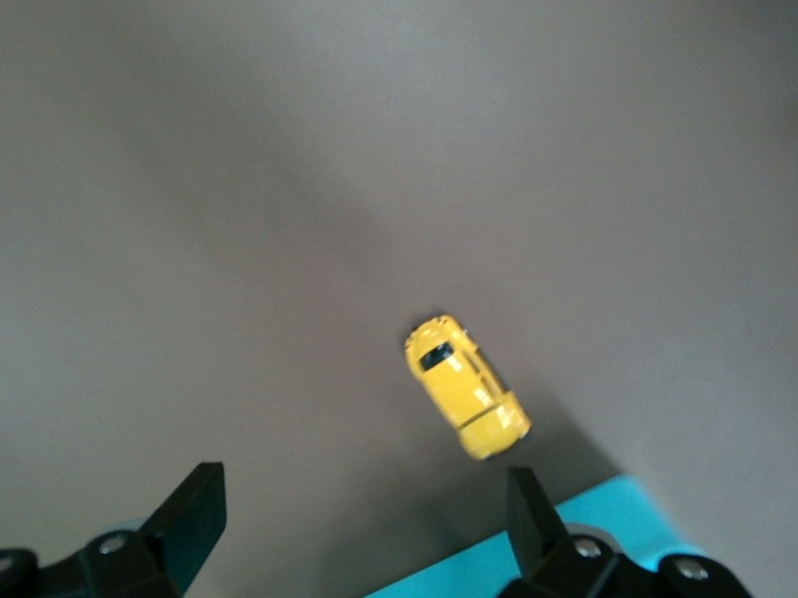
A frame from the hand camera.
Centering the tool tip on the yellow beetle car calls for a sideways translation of 7cm right.
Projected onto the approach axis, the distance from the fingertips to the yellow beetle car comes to 16cm.
